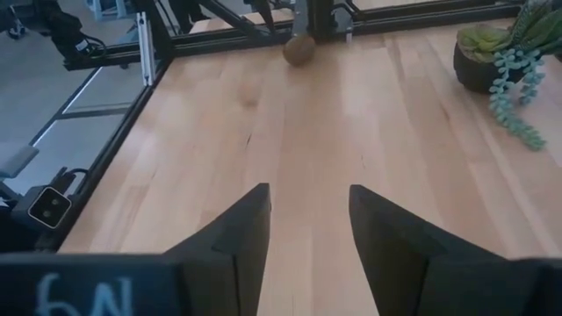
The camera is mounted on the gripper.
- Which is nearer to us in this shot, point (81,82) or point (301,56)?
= point (301,56)
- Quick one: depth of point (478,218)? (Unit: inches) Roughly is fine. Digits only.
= 12
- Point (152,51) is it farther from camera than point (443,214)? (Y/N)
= Y.
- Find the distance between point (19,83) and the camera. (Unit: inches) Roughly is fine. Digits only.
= 101
